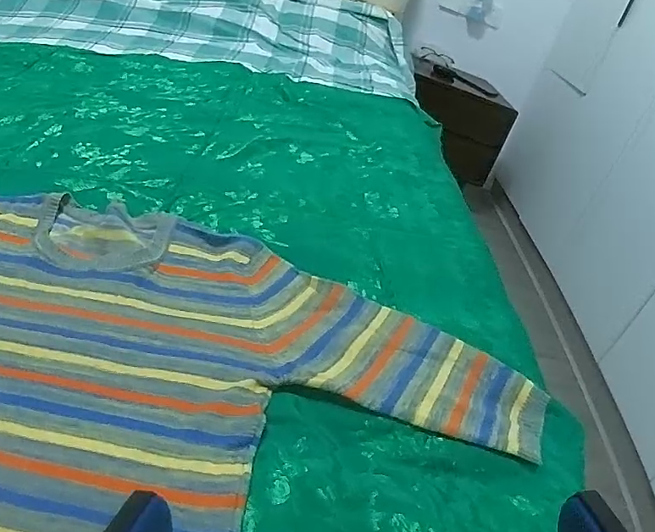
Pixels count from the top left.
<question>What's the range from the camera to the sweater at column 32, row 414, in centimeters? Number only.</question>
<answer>32.8</answer>
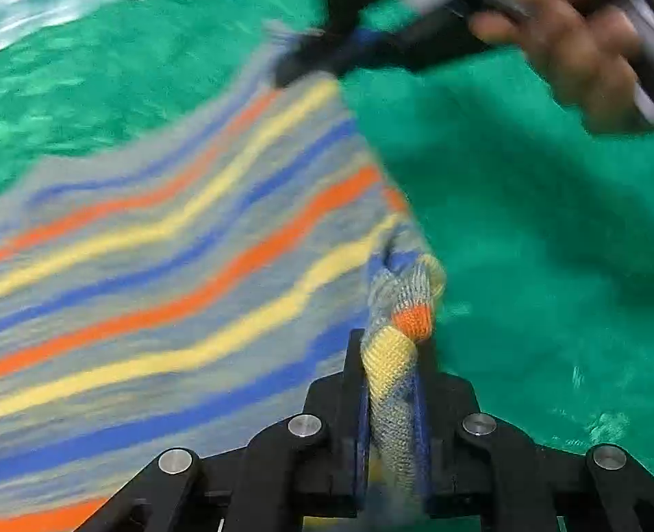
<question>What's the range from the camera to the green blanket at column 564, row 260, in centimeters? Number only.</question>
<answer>20.6</answer>
